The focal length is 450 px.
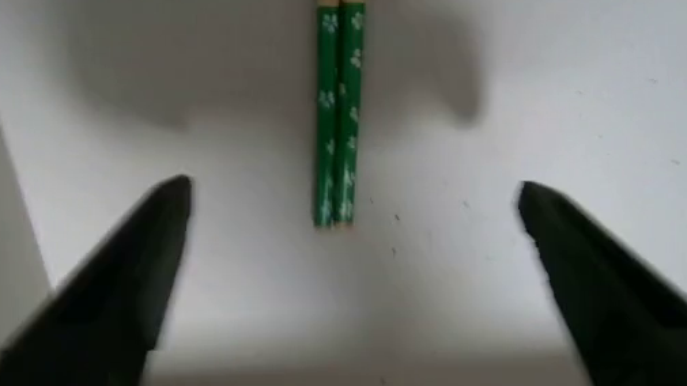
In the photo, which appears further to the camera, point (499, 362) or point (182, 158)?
point (499, 362)

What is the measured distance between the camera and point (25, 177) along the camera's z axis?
0.477 feet

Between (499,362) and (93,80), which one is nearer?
(93,80)

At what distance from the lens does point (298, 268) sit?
177 mm

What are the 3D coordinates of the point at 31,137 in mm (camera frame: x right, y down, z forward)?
(-101, -18, 140)

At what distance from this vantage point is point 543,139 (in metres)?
0.168

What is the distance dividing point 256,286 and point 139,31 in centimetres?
10.0

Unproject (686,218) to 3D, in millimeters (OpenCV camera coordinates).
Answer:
(142, 11, 190)

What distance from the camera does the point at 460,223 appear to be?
6.99 inches

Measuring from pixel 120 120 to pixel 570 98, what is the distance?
15.6 centimetres

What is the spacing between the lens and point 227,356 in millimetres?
188

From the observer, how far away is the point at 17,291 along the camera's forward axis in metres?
0.142

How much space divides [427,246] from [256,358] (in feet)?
0.289

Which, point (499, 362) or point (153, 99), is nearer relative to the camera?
point (153, 99)

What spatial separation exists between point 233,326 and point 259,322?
1.1 cm

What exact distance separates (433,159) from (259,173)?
0.209 feet

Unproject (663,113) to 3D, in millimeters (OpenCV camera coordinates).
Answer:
(118, -29, 169)

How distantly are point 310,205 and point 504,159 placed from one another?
74mm

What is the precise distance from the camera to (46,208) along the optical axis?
0.150 m

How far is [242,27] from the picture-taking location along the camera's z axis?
14.2 cm

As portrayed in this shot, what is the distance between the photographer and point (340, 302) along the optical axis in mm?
186
